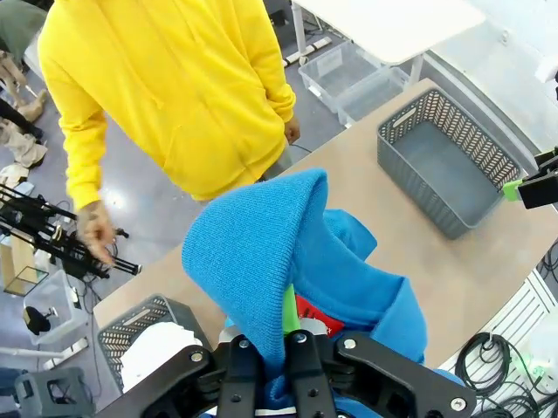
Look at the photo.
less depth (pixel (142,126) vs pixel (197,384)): pixel (197,384)
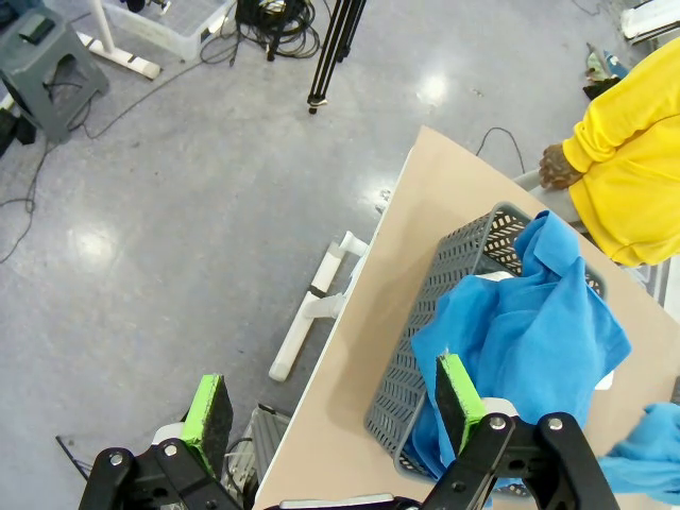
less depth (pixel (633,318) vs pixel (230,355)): pixel (633,318)
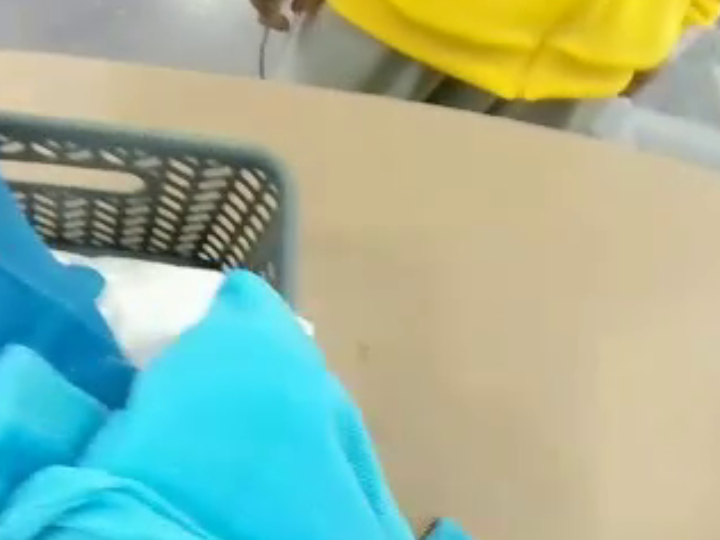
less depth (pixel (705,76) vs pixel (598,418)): pixel (598,418)
